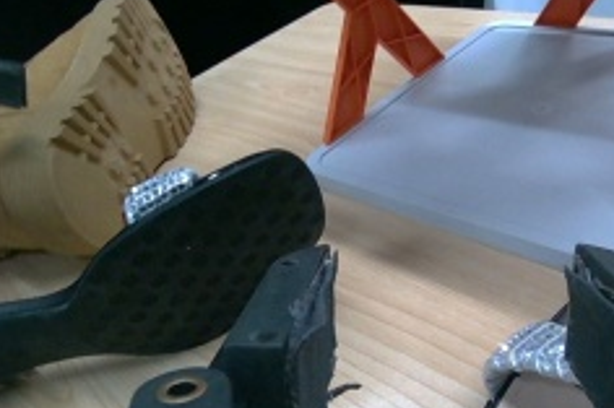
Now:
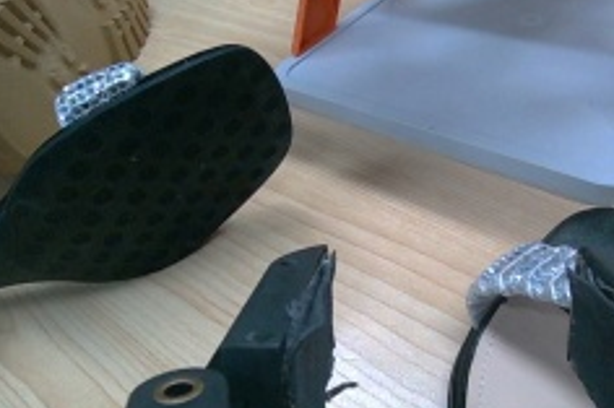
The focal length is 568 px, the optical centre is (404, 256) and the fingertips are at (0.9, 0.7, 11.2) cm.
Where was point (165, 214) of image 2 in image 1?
[211, 294]
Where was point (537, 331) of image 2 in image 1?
[548, 404]
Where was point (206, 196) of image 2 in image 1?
[248, 277]
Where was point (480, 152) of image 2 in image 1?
[494, 233]
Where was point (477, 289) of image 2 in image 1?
[492, 365]
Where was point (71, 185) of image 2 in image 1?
[134, 272]
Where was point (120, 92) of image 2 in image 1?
[180, 193]
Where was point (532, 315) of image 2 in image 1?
[542, 389]
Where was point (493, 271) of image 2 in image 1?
[506, 348]
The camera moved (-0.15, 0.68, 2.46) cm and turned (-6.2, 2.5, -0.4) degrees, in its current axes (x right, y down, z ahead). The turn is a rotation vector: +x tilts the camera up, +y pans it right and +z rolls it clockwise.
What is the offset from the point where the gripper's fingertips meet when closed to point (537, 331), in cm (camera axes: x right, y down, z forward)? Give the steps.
Match in image 1: (548, 404)
Lens distortion: small
Corrected for the turn = (548, 404) rotated by (6.2, -2.5, 0.4) degrees = (518, 340)
Disparity in x = 518 − 537 = -19 px
Pixels from centre = 518 − 404 = 114 px
Depth = (focal length × move right − pixels from centre × move ahead) ÷ disparity = (568 × (-0.15) − 114 × 2.46) ÷ (-19) = (-85.2 − 280.44) ÷ (-19) = -365.64 ÷ (-19) = 19.2 cm
Right of the camera = (x − centre x) × depth ÷ focal length = (537 − 404) × 19.2 ÷ 568 = 4.5 cm
Down from the camera = (y − centre y) × depth ÷ focal length = (331 − 256) × 19.2 ÷ 568 = 2.5 cm
From the fingertips = (right, down, depth) − fingertips = (4.5, 2.5, 19.2) − (0.9, 0.7, 11.2) = (3.6, 1.8, 8.0) cm
Between the fingers? no
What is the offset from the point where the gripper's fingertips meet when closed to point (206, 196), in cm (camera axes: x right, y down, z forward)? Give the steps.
Match in image 1: (248, 277)
Lens distortion: small, but the point shifts too little to triangulate reliably
Estimated depth ≈ 24.9 cm
Right of the camera = (x − centre x) × depth ÷ focal length = (206 − 404) × 24.9 ÷ 568 = -8.7 cm
Down from the camera = (y − centre y) × depth ÷ focal length = (196 − 256) × 24.9 ÷ 568 = -2.6 cm
From the fingertips = (right, down, depth) − fingertips = (-8.7, -2.6, 24.9) − (0.9, 0.7, 11.2) = (-9.6, -3.3, 13.7) cm
Between the fingers? no
